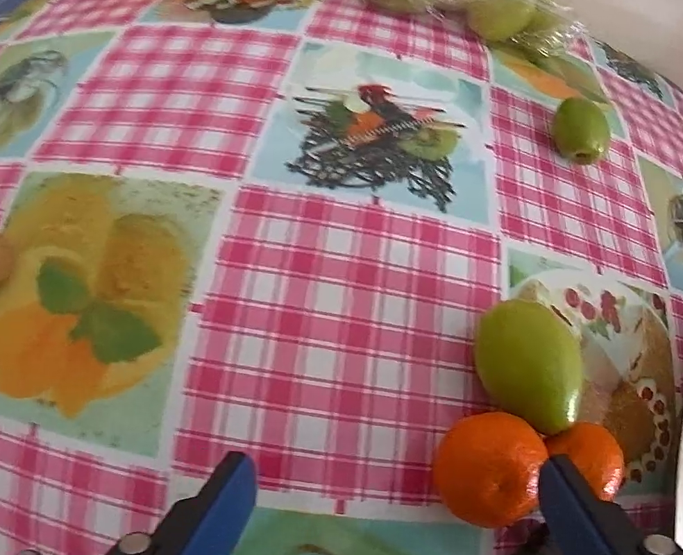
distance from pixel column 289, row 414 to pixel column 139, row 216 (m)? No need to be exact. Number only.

0.11

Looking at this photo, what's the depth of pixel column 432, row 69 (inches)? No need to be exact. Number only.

10

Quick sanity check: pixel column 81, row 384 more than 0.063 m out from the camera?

Yes

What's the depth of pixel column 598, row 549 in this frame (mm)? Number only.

60

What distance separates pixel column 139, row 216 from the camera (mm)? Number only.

171

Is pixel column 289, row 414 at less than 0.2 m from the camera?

Yes

